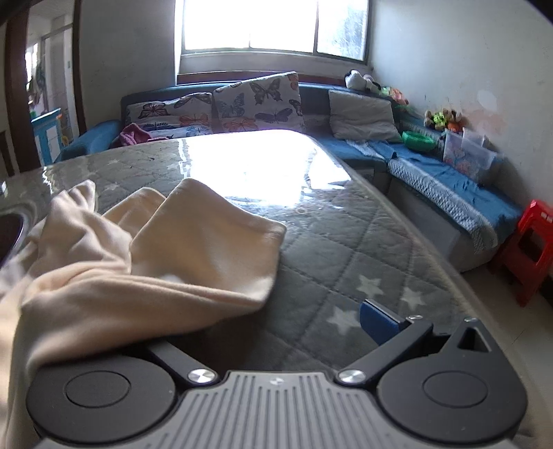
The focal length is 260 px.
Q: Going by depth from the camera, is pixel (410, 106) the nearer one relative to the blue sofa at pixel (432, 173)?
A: No.
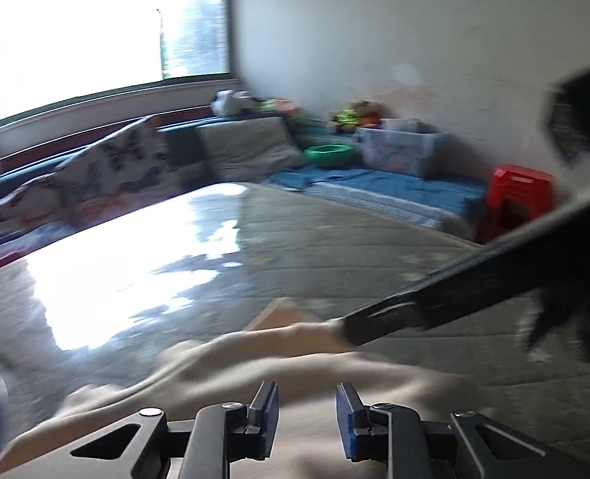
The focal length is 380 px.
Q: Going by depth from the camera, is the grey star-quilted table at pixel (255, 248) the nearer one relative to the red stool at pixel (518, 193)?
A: Yes.
